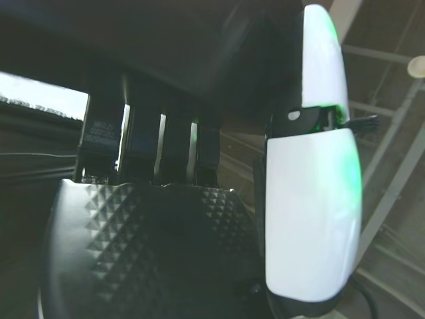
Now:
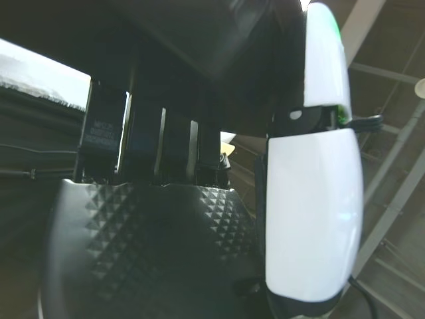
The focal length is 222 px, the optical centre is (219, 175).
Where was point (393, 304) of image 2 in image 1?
[395, 290]
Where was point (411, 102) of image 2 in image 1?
[404, 82]
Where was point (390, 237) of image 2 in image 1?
[389, 222]
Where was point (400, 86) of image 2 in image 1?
[393, 66]
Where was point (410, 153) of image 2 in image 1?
[405, 136]
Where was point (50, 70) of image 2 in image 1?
out of view
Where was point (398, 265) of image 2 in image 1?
[398, 250]
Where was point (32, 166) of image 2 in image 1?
out of view
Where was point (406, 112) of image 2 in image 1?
[399, 94]
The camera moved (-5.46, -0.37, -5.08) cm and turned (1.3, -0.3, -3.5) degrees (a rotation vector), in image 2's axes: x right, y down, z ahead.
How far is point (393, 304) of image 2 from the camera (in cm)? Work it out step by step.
Same point in image 1: (395, 290)
Lens distortion: too large to triangulate
Depth ≈ 204.6 cm
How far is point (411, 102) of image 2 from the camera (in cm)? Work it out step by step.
Same point in image 1: (404, 82)
Lens distortion: too large to triangulate
Depth ≈ 194.4 cm
